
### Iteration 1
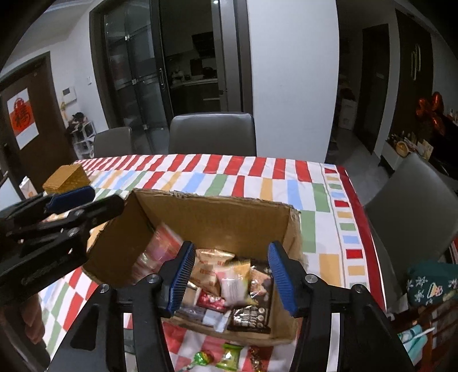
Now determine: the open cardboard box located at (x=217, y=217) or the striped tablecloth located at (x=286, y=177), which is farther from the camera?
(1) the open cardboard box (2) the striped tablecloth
2
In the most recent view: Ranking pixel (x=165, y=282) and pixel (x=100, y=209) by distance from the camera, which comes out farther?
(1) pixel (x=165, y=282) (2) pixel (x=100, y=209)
2
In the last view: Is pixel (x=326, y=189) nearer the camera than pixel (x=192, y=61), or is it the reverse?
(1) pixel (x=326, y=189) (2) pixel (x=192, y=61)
1

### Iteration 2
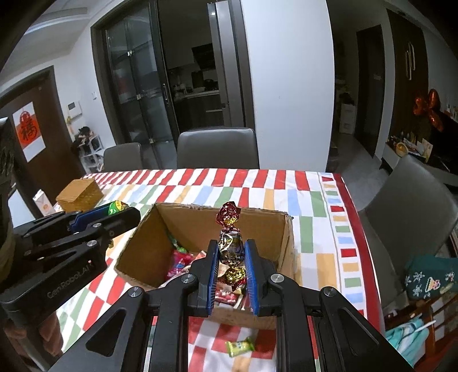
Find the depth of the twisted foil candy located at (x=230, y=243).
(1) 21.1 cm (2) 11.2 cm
2
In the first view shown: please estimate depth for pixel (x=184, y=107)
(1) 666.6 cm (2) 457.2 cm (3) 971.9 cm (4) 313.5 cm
4
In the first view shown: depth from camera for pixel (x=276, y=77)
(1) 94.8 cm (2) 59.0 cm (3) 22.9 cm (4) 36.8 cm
1
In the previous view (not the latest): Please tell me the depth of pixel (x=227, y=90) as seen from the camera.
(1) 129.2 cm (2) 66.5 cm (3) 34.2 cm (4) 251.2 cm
1
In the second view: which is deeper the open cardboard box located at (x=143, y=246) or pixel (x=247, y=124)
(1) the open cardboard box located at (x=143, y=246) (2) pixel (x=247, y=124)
2
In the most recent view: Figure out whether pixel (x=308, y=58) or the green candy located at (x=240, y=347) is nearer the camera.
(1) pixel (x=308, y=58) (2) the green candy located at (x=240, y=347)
2
